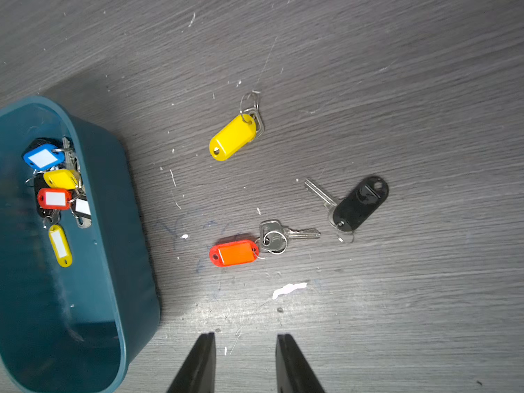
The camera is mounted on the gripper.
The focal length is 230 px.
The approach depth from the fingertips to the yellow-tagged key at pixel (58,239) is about 0.167 m.
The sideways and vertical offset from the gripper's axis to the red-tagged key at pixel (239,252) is 0.014 m left and 0.043 m down.
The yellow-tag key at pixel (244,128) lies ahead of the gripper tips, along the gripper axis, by 0.151 m.
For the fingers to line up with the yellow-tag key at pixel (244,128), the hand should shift 0.009 m left.
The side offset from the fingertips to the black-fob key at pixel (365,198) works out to 0.089 m right.
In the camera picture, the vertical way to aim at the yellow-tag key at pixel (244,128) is up.
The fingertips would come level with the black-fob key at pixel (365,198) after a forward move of 0.111 m.
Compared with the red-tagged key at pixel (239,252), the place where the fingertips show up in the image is lower.
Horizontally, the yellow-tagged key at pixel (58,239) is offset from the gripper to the left.
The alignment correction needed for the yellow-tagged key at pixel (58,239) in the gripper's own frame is 0.230 m left and 0.063 m down.
